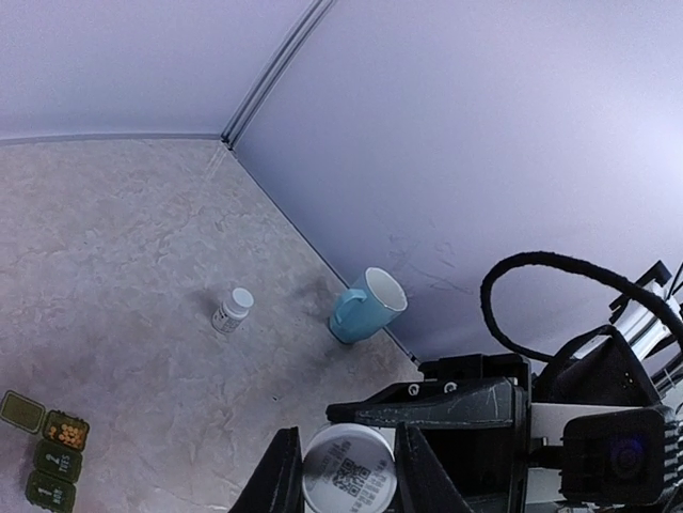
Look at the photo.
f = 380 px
Q1. Which is the narrower of the two in the real world, the pale blue mug or the small white bottle?
A1. the small white bottle

Q2. in this photo, which way does the small white bottle have to slide to end up at the pale blue mug: right or left?
A2. right

Q3. I'm trying to figure out the layout here. Is the white round cap at x=349, y=470 on the left or the right of the small white bottle in the photo?
A3. right

Q4. in terms of distance from the camera, is the white round cap at x=349, y=470 farther or closer than the small white bottle?
A4. closer

Q5. i need to know: does the pale blue mug go farther from the camera or closer to the camera when it's moved to the white round cap at x=349, y=470?
A5. closer

